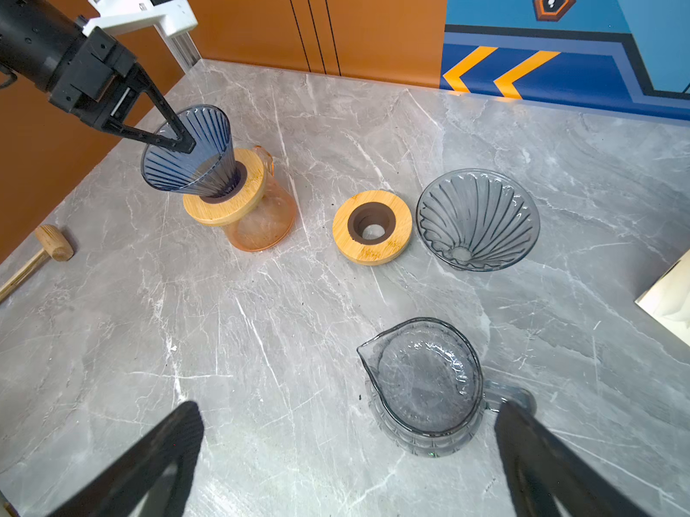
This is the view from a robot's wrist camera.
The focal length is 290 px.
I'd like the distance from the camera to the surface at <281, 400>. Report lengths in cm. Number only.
31.7
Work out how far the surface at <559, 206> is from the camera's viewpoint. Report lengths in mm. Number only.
348
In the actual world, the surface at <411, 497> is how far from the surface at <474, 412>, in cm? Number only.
12.2
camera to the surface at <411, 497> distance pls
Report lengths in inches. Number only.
10.2
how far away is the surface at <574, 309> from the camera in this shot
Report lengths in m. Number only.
0.297
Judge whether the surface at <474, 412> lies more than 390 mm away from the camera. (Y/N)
N.
